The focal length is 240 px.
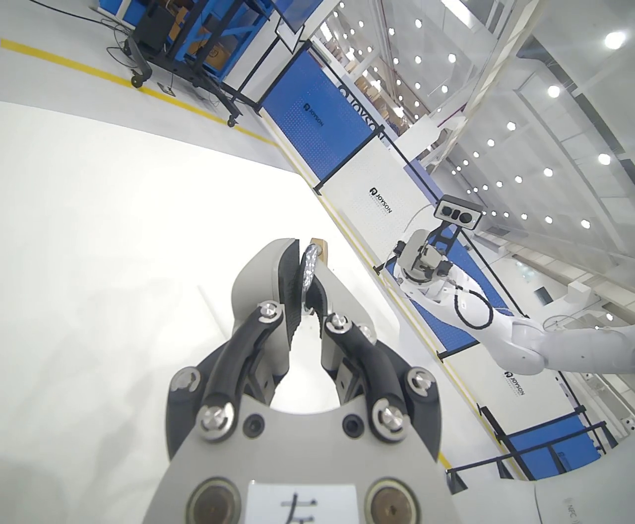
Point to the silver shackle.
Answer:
(309, 262)

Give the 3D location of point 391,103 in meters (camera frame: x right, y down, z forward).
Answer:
(2.071, -3.945, 5.781)

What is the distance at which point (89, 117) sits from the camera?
111.6cm

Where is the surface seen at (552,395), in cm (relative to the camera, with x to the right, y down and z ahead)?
(322.7, 176.8, 283.7)

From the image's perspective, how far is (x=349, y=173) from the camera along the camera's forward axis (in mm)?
3094

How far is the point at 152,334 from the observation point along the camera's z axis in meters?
0.195

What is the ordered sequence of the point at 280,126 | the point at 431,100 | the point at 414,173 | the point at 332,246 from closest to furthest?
1. the point at 332,246
2. the point at 414,173
3. the point at 280,126
4. the point at 431,100

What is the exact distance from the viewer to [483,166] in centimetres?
561.2

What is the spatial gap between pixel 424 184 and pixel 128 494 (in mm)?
3235

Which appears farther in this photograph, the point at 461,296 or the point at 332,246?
the point at 332,246

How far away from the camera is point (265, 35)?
2.480 metres

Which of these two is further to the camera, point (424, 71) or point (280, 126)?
point (424, 71)

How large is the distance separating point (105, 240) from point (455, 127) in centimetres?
627.5

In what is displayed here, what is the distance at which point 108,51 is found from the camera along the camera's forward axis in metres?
1.516

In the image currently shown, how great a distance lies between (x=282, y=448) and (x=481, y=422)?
4.419 m

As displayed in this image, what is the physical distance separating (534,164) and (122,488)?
6517 millimetres

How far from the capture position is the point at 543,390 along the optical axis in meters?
2.884

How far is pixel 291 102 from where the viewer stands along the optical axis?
3123mm
